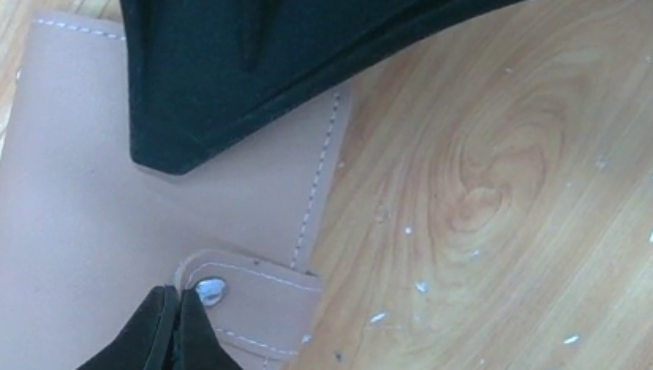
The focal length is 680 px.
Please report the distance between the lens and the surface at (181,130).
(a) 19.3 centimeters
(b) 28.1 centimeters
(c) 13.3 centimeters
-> c
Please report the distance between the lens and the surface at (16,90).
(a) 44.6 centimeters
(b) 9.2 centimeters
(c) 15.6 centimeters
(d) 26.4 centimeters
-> c
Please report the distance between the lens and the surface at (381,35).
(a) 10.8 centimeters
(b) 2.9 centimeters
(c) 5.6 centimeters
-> a
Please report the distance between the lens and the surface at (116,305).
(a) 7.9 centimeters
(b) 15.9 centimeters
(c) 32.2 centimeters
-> b
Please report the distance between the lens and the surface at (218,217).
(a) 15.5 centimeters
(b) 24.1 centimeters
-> a
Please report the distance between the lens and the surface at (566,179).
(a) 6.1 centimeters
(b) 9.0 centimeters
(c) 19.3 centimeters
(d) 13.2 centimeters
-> c
